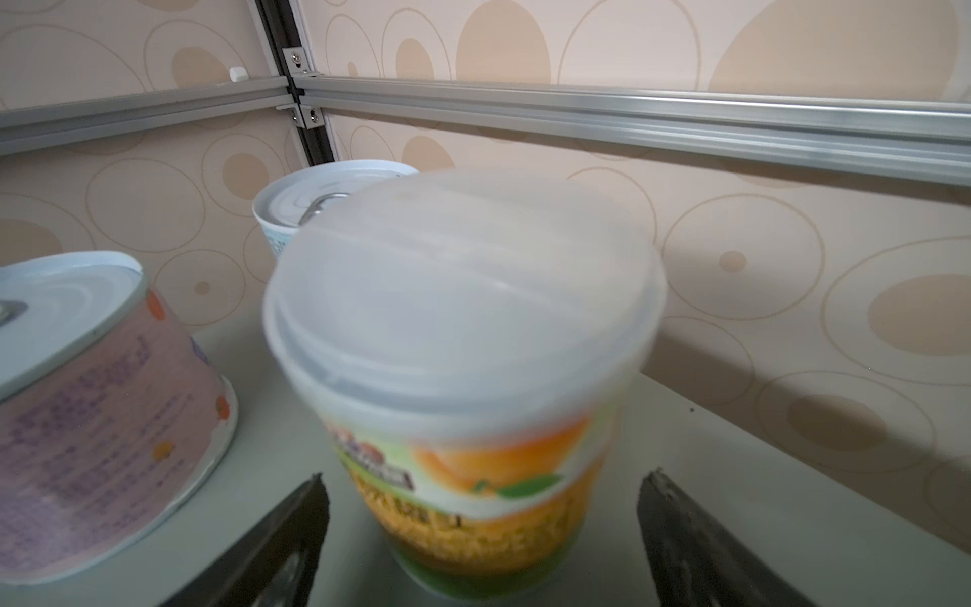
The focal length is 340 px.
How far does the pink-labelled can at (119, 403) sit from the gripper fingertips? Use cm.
10.4 cm.
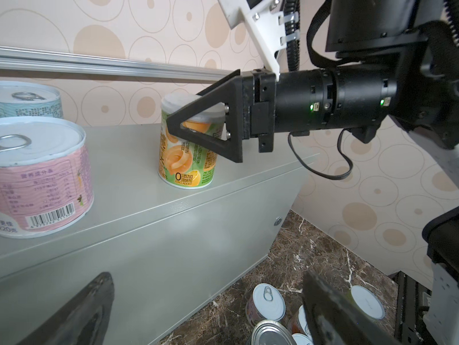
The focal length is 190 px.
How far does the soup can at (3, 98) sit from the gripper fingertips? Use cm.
24.9 cm.
